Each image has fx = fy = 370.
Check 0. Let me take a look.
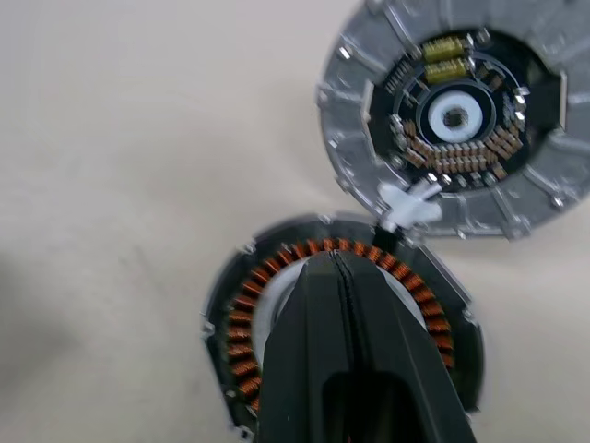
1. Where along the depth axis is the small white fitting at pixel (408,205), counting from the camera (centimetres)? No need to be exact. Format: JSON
{"estimate_cm": 14}
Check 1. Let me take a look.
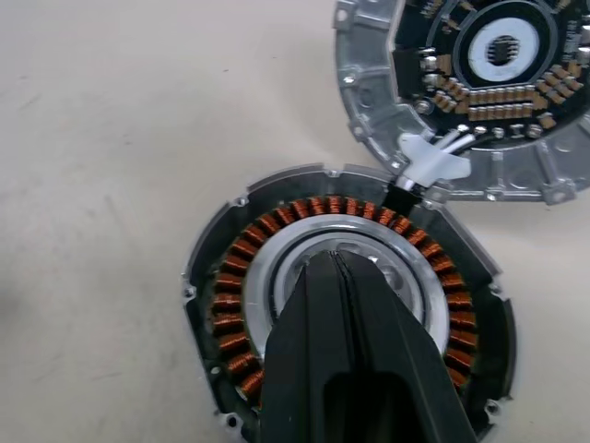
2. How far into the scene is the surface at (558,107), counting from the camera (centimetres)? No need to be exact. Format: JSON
{"estimate_cm": 10}
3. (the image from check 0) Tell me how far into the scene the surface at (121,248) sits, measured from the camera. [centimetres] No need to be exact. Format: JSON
{"estimate_cm": 17}
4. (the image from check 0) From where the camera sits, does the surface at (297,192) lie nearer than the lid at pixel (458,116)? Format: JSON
{"estimate": false}
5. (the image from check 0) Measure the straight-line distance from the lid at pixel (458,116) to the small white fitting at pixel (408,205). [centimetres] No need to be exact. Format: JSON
{"estimate_cm": 4}
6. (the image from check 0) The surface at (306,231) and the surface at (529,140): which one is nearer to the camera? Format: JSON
{"estimate": "surface at (529,140)"}
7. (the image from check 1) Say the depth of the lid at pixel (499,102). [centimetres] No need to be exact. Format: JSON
{"estimate_cm": 11}
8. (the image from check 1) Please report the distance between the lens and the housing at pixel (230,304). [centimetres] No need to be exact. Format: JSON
{"estimate_cm": 10}
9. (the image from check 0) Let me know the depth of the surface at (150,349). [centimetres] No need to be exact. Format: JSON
{"estimate_cm": 14}
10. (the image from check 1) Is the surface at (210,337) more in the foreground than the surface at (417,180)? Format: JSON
{"estimate": true}
